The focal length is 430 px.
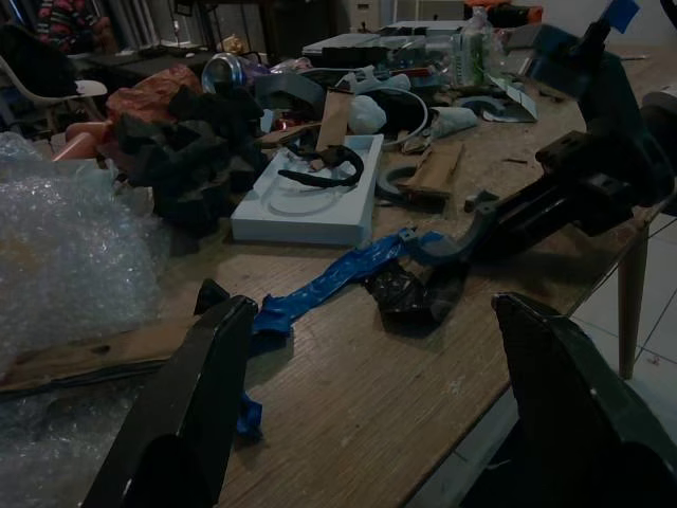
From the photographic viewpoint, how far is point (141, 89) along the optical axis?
48.4 cm

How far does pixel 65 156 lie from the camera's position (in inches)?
18.25

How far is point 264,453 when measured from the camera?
20.2 cm

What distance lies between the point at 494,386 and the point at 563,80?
174mm

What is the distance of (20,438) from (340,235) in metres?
0.22

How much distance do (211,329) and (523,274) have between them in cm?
25.2

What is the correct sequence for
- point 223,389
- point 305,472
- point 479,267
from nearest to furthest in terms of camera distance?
point 223,389
point 305,472
point 479,267

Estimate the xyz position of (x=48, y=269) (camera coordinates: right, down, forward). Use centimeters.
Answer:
(-15.5, 0.9, 22.3)

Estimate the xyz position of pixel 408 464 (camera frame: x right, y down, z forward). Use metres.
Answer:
(0.030, 0.096, 0.193)

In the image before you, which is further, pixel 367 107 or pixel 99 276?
pixel 367 107

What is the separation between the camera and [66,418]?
0.21 metres

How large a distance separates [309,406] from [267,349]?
0.05 metres

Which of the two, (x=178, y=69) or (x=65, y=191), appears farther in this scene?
(x=178, y=69)

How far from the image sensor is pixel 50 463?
0.607 feet

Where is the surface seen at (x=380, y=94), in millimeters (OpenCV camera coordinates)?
(44, -189, 516)

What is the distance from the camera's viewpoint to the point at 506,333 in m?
0.10

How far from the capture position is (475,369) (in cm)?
23.1

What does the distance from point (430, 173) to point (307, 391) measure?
0.25m

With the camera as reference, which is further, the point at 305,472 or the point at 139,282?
the point at 139,282

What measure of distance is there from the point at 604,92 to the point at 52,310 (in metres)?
0.33

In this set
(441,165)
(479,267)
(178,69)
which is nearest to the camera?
(479,267)

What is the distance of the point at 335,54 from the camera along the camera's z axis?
2.330 feet

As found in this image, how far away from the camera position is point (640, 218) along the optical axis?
336mm
